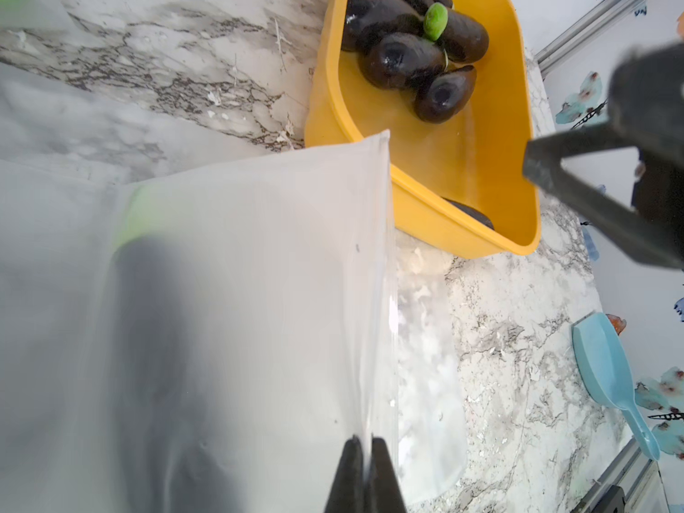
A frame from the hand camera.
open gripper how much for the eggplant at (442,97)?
about 4.2 centimetres

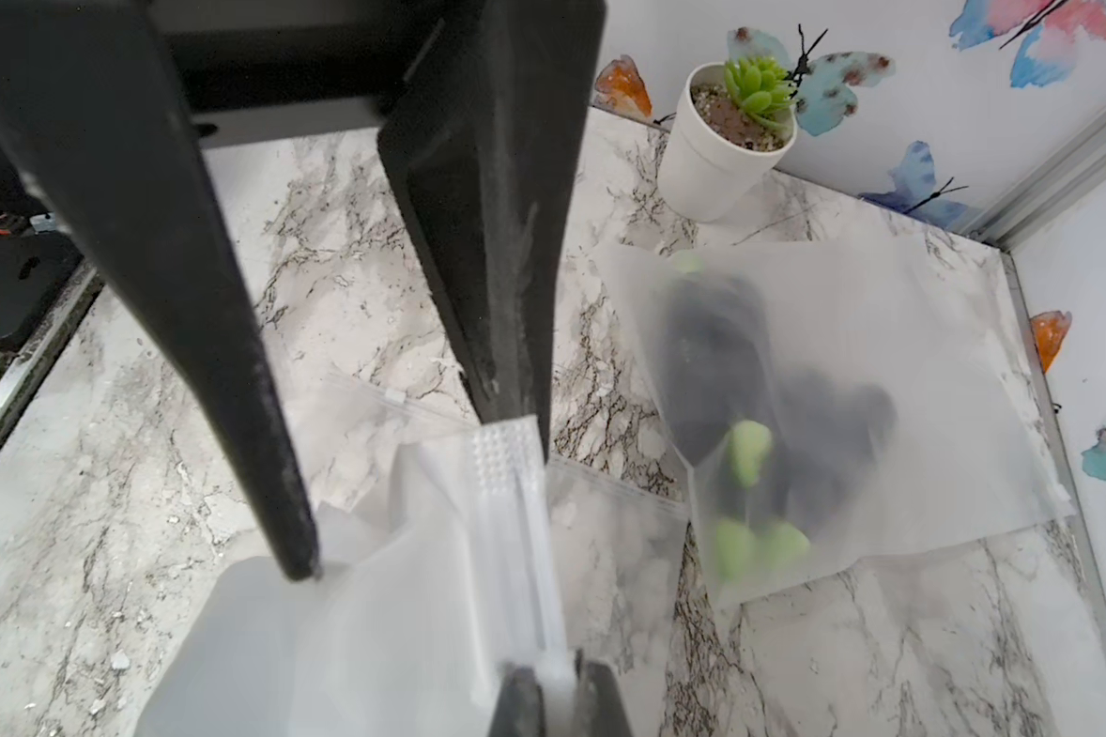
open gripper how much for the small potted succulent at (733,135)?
about 8.8 centimetres

